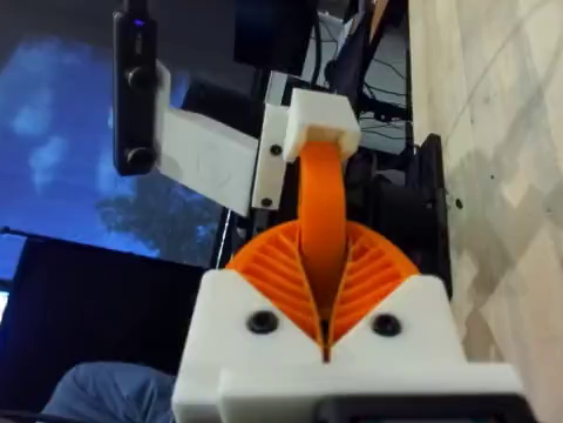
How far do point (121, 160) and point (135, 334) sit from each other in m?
1.340

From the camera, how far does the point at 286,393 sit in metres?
0.108

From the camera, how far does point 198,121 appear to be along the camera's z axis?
325 millimetres

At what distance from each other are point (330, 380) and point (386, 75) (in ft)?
8.633

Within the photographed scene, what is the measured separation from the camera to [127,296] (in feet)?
5.188

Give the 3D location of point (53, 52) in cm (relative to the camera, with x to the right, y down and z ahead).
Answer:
(-142.4, -100.0, 279.4)

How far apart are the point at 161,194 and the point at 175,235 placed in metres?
0.267

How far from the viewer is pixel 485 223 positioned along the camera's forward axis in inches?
13.82

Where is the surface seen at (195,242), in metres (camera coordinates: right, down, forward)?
(-0.507, 0.184, 2.596)

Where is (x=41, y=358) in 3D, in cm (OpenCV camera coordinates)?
(-76.8, 47.4, 145.1)

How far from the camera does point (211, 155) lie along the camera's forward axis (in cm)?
32.1

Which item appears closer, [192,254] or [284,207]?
[284,207]

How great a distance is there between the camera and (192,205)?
8.695 feet

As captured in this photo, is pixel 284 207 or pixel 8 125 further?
pixel 8 125

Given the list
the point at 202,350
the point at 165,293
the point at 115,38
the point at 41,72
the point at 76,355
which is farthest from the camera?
the point at 41,72

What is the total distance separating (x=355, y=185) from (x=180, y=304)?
1.380 metres

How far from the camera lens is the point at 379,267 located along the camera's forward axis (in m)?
0.167

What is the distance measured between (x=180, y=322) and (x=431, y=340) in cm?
156.1

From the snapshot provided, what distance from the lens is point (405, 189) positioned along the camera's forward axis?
1.444 ft

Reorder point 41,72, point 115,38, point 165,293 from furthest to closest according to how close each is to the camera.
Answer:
point 41,72 → point 165,293 → point 115,38

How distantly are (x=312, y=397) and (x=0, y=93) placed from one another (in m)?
3.104

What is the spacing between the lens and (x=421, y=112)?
21.73 inches

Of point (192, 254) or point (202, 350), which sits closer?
point (202, 350)
